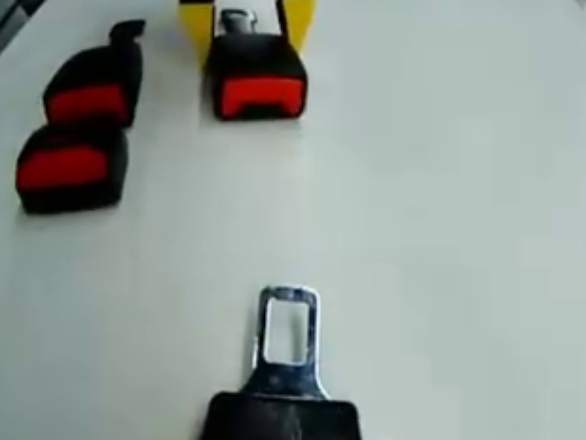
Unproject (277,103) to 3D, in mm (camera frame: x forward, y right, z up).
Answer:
(219, -8, 66)

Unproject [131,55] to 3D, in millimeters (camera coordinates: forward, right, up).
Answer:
(218, -95, 104)

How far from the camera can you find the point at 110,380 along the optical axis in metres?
0.129

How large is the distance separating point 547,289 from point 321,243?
0.413 feet

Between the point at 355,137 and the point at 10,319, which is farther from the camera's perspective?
the point at 355,137

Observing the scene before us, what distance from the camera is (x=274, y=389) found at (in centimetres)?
12.6

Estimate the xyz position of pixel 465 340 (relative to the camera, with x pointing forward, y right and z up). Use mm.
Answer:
(158, 76, -50)

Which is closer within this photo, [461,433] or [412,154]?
[461,433]

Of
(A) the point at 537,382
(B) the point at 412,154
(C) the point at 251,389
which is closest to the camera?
(C) the point at 251,389

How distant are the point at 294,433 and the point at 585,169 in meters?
0.303

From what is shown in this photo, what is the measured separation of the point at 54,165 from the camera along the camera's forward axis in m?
0.155

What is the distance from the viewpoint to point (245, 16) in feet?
1.004

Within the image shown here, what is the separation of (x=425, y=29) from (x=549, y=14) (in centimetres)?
47.8

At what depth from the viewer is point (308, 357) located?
0.139 m

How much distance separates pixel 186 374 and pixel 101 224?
0.082 metres

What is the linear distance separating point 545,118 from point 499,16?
0.891 ft

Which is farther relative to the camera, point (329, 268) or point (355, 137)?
point (355, 137)

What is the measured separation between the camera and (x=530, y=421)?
13.8 centimetres

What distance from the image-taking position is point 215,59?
0.220m

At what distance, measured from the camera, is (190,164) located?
0.199m

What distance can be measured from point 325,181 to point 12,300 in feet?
0.523

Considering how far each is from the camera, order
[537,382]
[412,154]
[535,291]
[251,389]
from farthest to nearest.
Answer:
1. [412,154]
2. [535,291]
3. [537,382]
4. [251,389]

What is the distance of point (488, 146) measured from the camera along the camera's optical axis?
9.70 inches
